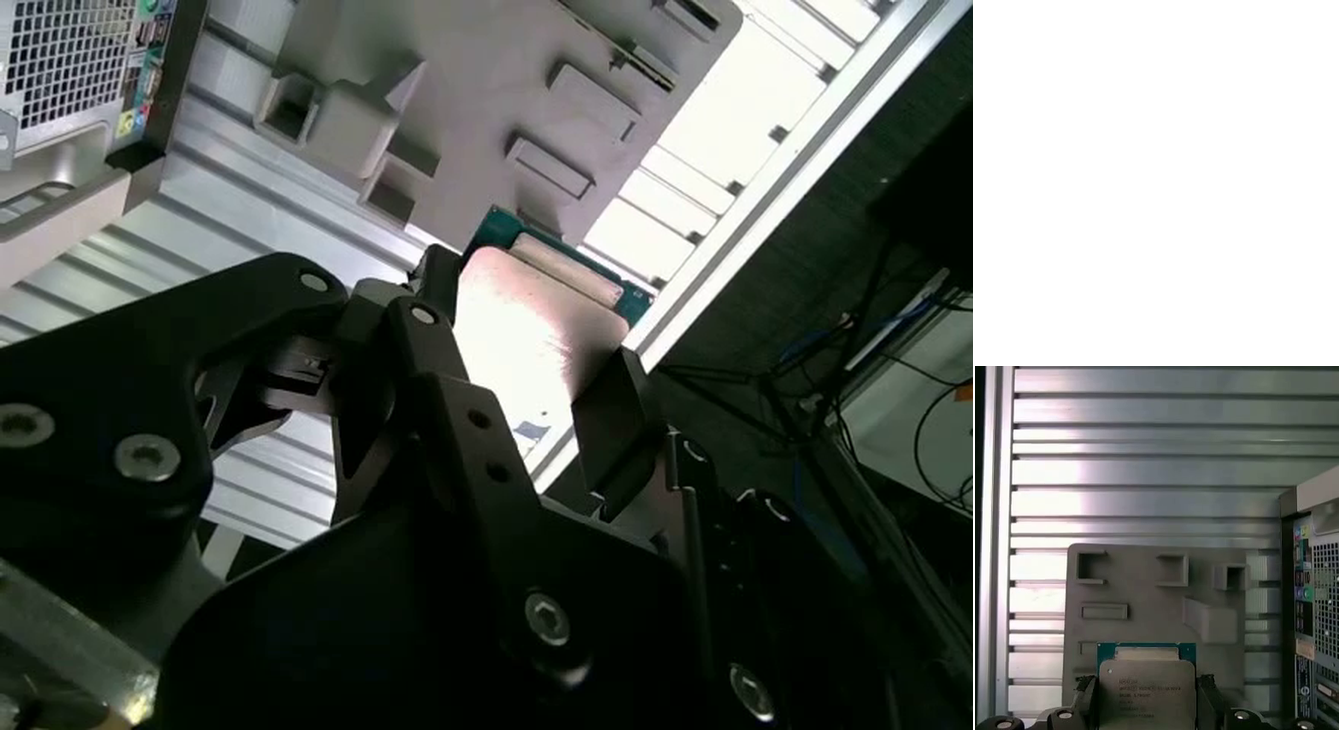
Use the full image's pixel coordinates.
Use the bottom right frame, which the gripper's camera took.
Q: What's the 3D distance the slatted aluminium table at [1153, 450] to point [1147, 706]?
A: 34.3 centimetres
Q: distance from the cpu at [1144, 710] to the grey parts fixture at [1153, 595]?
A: 26.4 centimetres
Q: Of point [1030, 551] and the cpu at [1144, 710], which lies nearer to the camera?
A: The cpu at [1144, 710]
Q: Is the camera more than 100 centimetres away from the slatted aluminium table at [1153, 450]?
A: No
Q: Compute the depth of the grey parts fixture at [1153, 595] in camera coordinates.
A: 41.0 centimetres
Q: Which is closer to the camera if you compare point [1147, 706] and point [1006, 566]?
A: Point [1147, 706]
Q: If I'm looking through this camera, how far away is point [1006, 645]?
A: 39.5 centimetres
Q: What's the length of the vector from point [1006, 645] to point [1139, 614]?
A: 16.8 centimetres
